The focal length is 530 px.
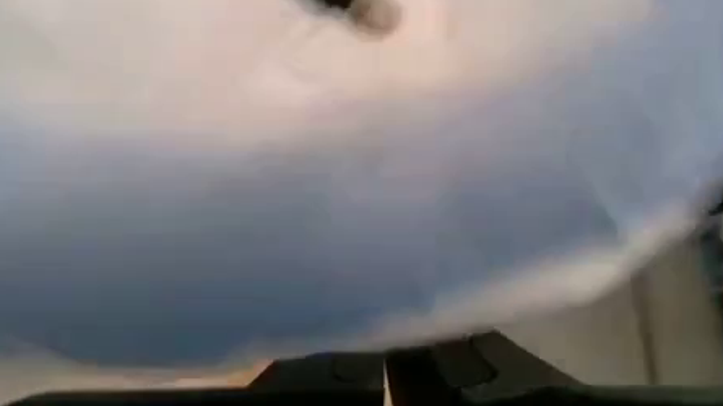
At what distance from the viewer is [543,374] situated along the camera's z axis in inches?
2.49

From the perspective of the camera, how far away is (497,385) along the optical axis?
0.192 feet

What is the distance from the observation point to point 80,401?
35 mm

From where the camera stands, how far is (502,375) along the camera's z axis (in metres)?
0.062
